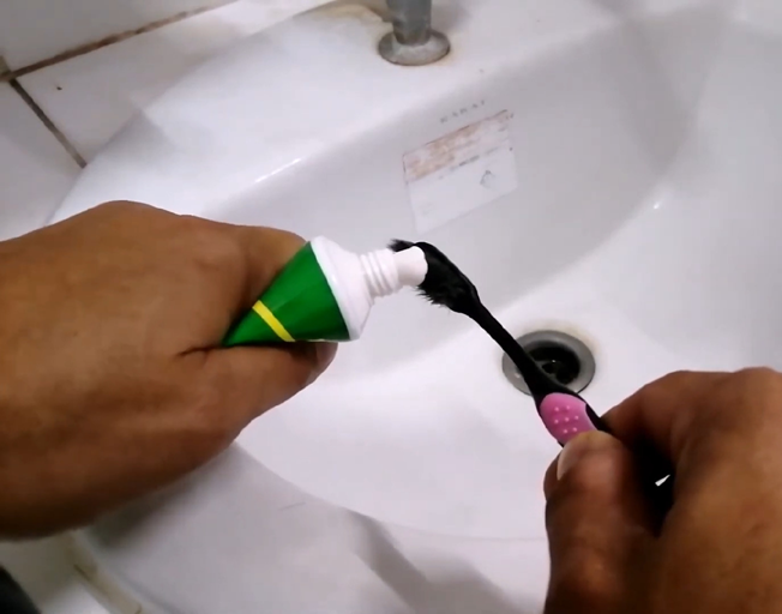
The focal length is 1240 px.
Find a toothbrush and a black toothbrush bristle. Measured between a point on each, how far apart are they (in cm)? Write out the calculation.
Toothbrush: pixel (540, 386), depth ≈ 40.5 cm
Black toothbrush bristle: pixel (443, 280), depth ≈ 38.1 cm
Gap in the image plane ≈ 4.7 cm
Depth gap = 40.5 - 38.1 = 2.4 cm
Total distance = sqrt(gap in the image plane^2 + depth gap^2) = sqrt(4.7^2 + 2.4^2) = 5.3 cm
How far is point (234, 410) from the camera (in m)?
0.335
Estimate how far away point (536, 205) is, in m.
0.534
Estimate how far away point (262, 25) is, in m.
0.516
